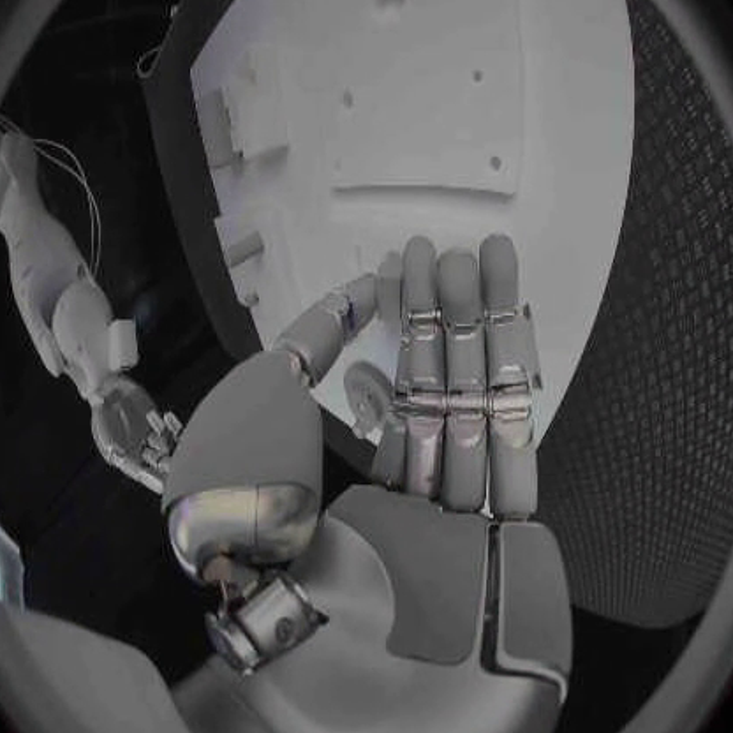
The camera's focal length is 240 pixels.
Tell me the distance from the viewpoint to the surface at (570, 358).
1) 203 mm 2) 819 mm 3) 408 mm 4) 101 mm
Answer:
4) 101 mm
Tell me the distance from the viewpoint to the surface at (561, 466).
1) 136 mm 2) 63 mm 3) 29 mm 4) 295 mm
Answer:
1) 136 mm
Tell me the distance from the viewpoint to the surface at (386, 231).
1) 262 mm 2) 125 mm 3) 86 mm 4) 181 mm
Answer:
2) 125 mm
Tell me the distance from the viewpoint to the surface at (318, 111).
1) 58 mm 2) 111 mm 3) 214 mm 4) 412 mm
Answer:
2) 111 mm
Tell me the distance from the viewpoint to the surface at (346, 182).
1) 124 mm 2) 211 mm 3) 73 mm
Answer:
1) 124 mm
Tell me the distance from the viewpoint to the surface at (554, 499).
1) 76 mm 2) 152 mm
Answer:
2) 152 mm
